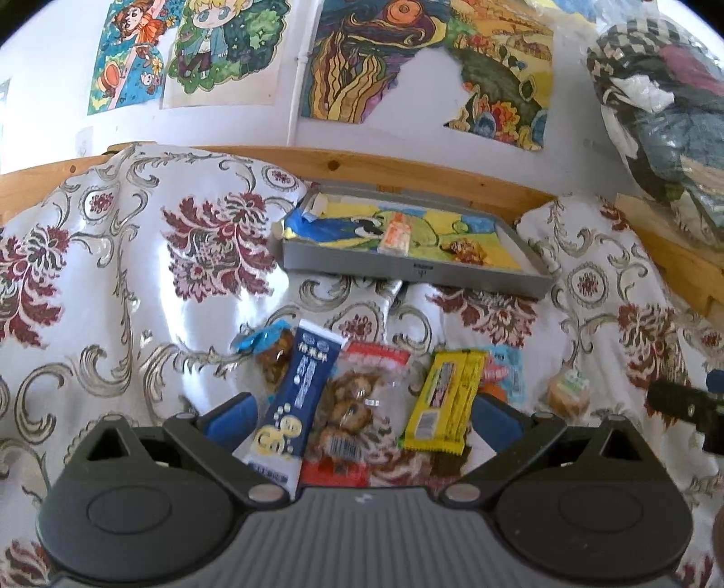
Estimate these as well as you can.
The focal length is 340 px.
In the depth comparison of the patterned cloth at pixel x=135, y=281 and the pale wrapped bar at pixel x=396, y=235, the closer one is the patterned cloth.
The direct distance between the spot at x=234, y=73 and the small brown sweet at pixel x=461, y=248 works out to 560 millimeters.
The actual distance between the patterned cloth at pixel x=135, y=281 and the spot at x=478, y=300 is close to 370 millimeters.
The camera sees the grey tray at pixel x=407, y=268 at a depth of 388 millimeters.
The small brown sweet at pixel x=461, y=248 lies at roughly 475 millimeters from the camera.
The actual distance between the grey tray at pixel x=407, y=268 and the navy packet at pixel x=298, y=402 is close to 211 millimeters.
From the lens, the navy packet at pixel x=298, y=402 is about 246 millimeters away.
The spot at x=537, y=144 sits 602 millimeters from the camera.
